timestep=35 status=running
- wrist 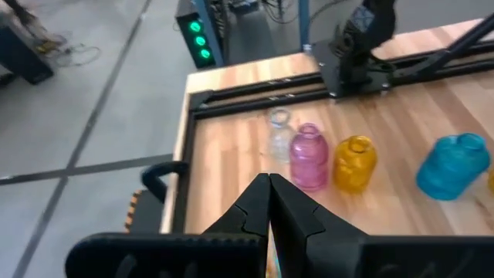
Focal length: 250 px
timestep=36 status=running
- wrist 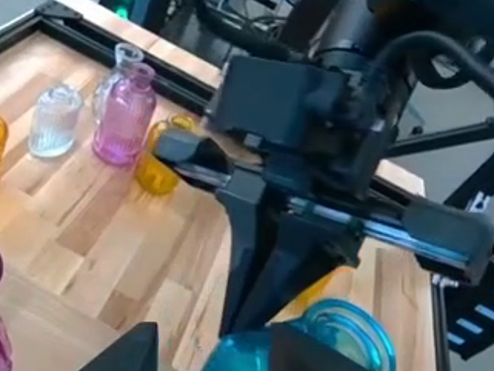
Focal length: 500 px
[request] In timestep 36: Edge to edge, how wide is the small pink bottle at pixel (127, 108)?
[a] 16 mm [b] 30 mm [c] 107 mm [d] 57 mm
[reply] [d] 57 mm
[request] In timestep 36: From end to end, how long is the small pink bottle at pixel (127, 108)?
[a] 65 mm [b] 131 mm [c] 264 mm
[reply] [b] 131 mm
